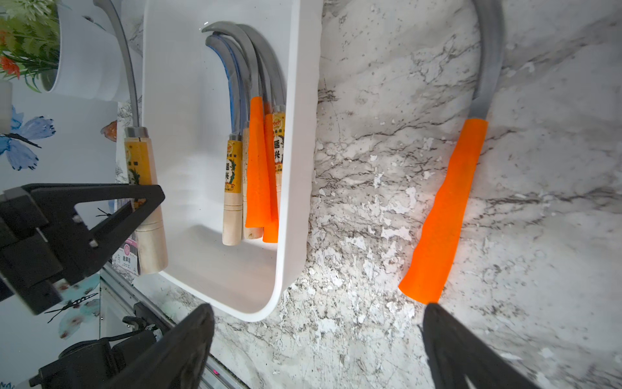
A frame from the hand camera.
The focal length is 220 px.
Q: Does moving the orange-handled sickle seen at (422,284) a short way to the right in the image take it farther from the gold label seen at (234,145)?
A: Yes
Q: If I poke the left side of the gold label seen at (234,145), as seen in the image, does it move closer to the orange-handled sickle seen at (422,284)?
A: Yes
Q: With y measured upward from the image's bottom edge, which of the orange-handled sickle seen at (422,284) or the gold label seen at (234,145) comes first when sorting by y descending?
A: The gold label
